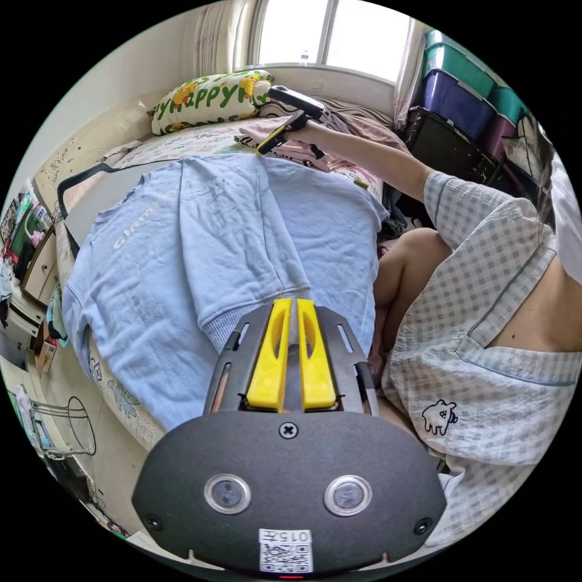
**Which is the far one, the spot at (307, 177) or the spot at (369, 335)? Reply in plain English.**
I think the spot at (307, 177).

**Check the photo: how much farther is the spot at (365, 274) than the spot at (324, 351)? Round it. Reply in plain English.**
Something like 0.18 m.

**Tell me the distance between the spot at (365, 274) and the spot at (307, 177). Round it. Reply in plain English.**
0.30 m or so.

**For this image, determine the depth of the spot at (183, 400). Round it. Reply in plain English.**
It's 0.15 m away.

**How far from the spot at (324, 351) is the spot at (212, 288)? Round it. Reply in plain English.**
0.16 m

